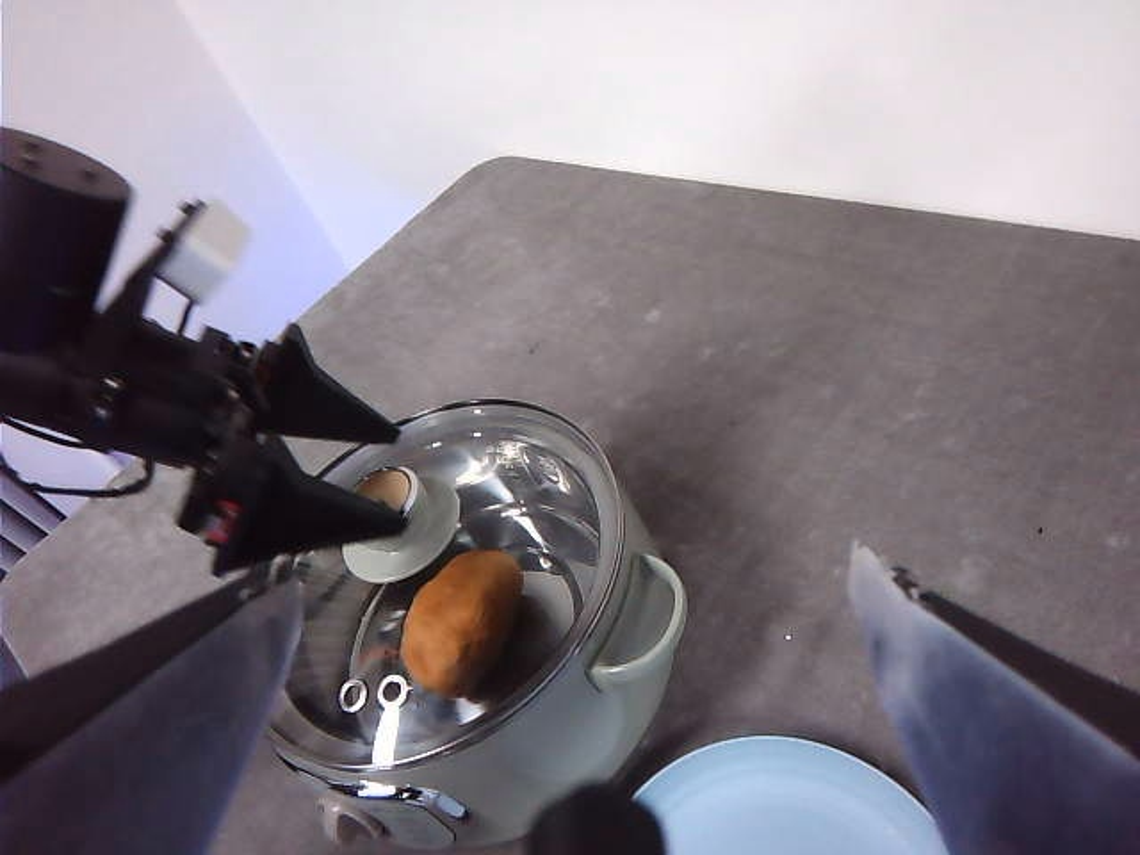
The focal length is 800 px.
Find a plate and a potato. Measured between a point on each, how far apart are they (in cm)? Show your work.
Plate: at (754, 793), depth ≈ 44.5 cm
Potato: at (460, 615), depth ≈ 47.4 cm
Difference across the image ≈ 19.0 cm
Depth difference = 47.4 − 44.5 = 2.9 cm
Straight-line distance = √(difference across the image² + depth difference²) = √(19.0² + 2.9²) = 19.2 cm
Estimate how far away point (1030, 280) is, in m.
0.64
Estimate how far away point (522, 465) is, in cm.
53.1
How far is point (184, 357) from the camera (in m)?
0.34
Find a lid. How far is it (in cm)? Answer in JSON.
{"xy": [528, 476], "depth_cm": 53.5}
